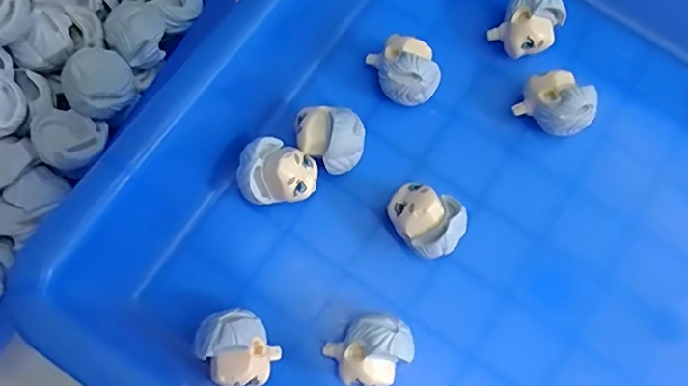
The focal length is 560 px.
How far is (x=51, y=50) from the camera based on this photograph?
19.7 cm

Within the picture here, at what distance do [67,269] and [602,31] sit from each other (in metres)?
0.230

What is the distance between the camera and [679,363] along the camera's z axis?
0.210m

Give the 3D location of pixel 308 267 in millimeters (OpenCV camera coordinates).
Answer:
(-14, 28, 214)

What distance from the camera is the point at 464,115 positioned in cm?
23.3

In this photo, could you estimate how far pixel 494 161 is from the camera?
9.03 inches

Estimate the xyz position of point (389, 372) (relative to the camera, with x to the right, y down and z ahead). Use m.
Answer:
(0.015, 0.060, 0.190)

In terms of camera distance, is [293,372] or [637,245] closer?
[293,372]

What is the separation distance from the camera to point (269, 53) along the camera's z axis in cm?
19.4

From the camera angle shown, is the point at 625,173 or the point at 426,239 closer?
the point at 426,239

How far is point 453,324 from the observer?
21.2 cm

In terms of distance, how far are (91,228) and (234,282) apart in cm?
6.3

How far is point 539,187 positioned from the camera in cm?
22.6

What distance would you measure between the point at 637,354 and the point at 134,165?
7.43 inches

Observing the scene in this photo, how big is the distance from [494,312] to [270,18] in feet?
0.437

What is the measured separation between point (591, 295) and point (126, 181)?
6.72 inches

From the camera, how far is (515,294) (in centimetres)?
21.4

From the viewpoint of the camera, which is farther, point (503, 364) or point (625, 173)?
point (625, 173)

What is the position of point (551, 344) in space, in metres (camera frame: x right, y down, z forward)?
(0.077, 0.057, 0.210)

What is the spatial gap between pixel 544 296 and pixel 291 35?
13.6cm

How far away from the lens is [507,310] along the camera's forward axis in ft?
0.698
